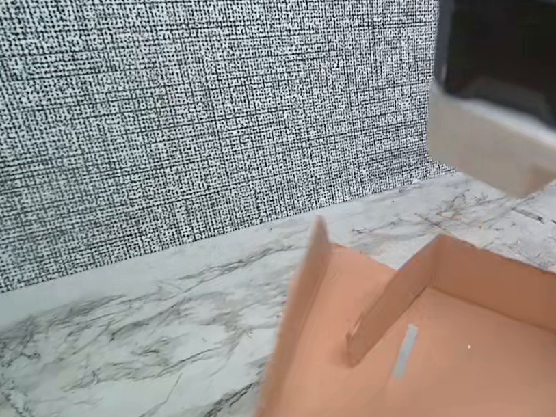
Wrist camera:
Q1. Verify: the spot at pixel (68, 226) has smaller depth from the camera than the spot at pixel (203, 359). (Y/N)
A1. N

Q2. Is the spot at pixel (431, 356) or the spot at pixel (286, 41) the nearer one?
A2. spot at pixel (431, 356)

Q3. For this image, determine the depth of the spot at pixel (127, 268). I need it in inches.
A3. 19.1

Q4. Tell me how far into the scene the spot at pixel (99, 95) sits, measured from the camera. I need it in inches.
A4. 19.8

